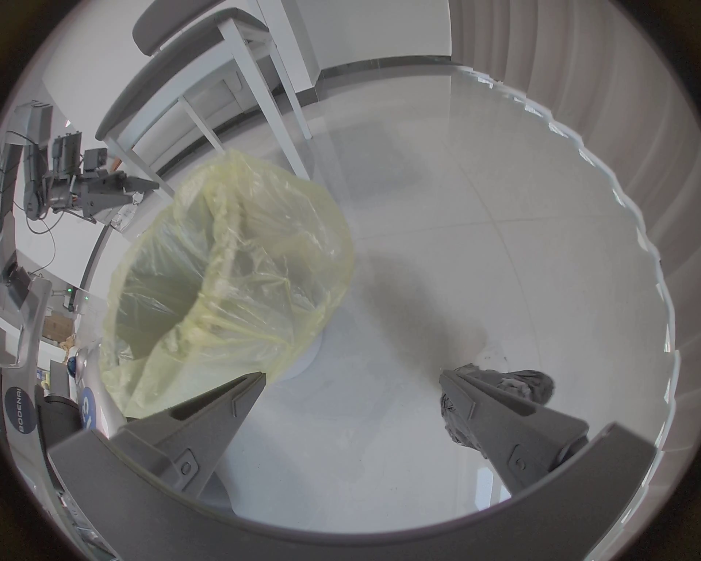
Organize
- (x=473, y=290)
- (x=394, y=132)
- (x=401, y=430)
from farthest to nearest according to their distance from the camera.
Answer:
(x=394, y=132)
(x=473, y=290)
(x=401, y=430)

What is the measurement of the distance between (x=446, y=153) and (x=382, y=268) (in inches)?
15.83

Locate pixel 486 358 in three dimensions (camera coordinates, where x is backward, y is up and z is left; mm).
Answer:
(-244, -119, -212)

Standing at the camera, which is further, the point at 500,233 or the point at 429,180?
the point at 429,180

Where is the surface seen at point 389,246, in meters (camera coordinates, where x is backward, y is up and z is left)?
(-0.358, 0.067, -0.075)

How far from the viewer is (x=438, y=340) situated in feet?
0.90

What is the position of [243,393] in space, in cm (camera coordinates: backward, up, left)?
(-6.9, -4.9, 4.7)

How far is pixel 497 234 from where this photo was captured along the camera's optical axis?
316 millimetres

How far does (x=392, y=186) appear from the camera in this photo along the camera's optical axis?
1.379 ft

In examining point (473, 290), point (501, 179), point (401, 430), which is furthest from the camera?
point (501, 179)

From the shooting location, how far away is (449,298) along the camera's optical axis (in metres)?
0.29

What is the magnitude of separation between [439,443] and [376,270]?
1.001ft

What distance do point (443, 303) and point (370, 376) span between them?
16.7cm

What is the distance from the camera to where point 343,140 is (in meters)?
0.56

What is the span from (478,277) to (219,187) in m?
0.37

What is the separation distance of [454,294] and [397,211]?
207 millimetres

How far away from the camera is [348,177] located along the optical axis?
0.47 metres

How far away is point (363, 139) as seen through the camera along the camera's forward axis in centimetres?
53.8

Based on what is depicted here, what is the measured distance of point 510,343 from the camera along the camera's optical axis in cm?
24.2

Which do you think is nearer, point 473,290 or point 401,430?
point 401,430

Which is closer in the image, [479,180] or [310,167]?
[479,180]

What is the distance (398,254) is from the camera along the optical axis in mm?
347

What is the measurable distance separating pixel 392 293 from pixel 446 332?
0.361ft
